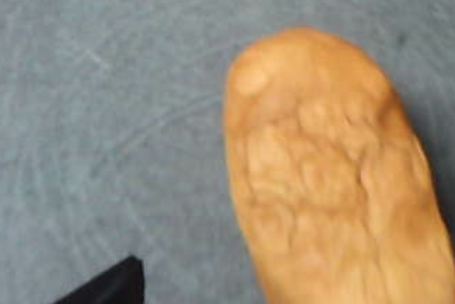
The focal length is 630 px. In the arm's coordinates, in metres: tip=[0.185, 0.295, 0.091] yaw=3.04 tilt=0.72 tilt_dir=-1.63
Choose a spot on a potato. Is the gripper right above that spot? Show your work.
Potato: at (342, 202)
Where the gripper would land: (324, 288)
Error right in the picture ~ 0.005 m
Error up in the picture ~ 0.020 m
Picture right, in the arm's axes = (cos(yaw), sin(yaw)) = (cos(3.04), sin(3.04)) = (-0.995, 0.101)
Picture up, in the arm's axes = (-sin(yaw), cos(yaw)) = (-0.101, -0.995)
Move = error right * picture right + error up * picture up = 0.005 * (-0.995, 0.101) + 0.020 * (-0.101, -0.995) = (-0.007, -0.019) m
Goal = tip + move = (0.185, 0.295) + (-0.007, -0.019) = (0.178, 0.276) m
Distance to move = sqrt((-0.007)**2 + (-0.019)**2) = 0.02025 m
Lined up (within 0.02 m)? 0.02025 >= 0.02, so no
